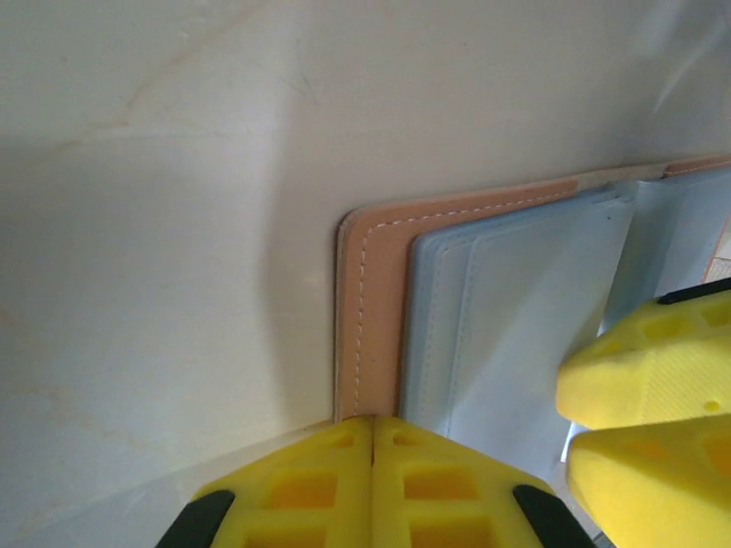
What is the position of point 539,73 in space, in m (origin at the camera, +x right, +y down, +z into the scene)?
(0.033, -0.038, 0.085)

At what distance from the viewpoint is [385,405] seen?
8.9 centimetres

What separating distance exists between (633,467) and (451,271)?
47mm

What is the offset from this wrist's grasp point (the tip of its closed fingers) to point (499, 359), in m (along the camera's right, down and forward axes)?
(0.028, -0.016, 0.006)

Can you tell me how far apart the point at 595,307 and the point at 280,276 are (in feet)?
0.30

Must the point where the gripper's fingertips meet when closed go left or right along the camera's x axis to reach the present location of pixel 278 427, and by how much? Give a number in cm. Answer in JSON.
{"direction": "left", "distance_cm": 1.7}

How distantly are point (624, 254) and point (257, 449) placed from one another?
0.11 m

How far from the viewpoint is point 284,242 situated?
6.7cm

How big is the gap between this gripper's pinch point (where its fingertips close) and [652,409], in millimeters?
71

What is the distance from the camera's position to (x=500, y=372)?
0.335ft

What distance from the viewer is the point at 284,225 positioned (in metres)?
0.07

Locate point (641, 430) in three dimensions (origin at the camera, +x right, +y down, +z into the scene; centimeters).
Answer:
(5.3, 3.0, 8.5)

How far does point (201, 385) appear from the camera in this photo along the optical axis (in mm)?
68

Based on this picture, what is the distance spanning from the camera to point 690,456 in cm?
7.6

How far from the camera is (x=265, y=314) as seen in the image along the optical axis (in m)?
0.07

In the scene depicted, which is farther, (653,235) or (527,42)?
(653,235)

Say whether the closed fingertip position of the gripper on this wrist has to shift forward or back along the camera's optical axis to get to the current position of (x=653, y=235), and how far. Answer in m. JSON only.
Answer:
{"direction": "forward", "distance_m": 0.038}

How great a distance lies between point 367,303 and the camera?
0.08 meters

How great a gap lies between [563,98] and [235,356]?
0.08 m

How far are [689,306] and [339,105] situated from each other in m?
0.11

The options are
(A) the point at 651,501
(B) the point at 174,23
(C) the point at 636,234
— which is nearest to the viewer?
(B) the point at 174,23

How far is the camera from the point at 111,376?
0.06 meters

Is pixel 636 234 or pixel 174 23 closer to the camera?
pixel 174 23

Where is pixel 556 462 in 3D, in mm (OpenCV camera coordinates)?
(65, 64, 151)

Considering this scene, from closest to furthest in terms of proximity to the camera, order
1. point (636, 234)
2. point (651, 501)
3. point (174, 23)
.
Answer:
point (174, 23) → point (651, 501) → point (636, 234)

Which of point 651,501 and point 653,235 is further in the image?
point 653,235

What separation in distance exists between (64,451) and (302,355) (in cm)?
3.6
